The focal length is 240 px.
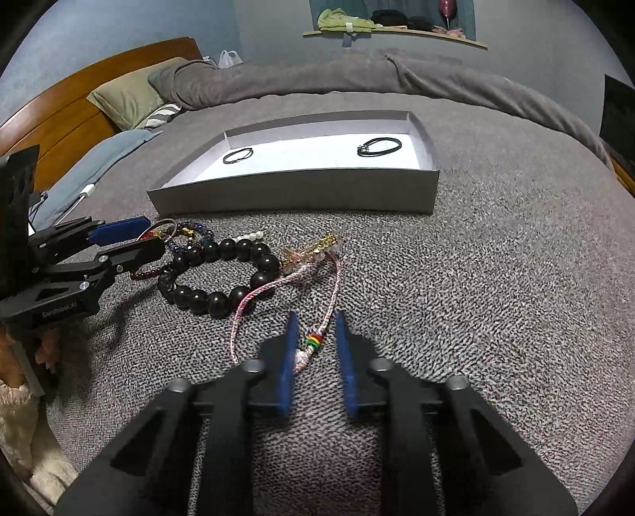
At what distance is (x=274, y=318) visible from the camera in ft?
0.41

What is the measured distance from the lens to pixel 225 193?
7.93 inches

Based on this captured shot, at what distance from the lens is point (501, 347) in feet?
0.29

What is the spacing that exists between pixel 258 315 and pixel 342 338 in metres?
0.05

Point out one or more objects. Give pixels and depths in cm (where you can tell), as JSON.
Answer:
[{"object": "pink cord bracelet", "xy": [333, 296]}, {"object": "big dark wooden bead bracelet", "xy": [222, 273]}, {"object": "shallow grey box", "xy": [298, 190], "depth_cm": 18.5}, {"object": "black cord bracelet", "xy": [379, 146]}, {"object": "thin dark ring", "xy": [237, 155]}, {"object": "gold charm", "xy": [318, 245]}]

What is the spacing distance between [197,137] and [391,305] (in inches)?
22.50

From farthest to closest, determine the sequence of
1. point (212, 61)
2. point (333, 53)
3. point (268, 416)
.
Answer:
point (212, 61) > point (333, 53) > point (268, 416)

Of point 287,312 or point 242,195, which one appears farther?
point 242,195

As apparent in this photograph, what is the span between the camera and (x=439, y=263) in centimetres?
13.5

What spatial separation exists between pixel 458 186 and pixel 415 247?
0.10 m

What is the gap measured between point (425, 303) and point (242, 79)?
97.4 cm

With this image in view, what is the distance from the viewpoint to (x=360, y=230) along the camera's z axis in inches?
6.67

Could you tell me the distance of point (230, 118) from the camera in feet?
1.78

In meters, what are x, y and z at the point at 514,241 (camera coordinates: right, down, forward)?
(0.148, -0.014, 0.135)

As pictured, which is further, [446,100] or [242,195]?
[446,100]

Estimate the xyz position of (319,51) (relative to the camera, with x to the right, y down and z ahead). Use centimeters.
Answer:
(2.9, -112.0, 94.8)

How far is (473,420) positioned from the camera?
0.04 m

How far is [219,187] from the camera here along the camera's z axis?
197 mm
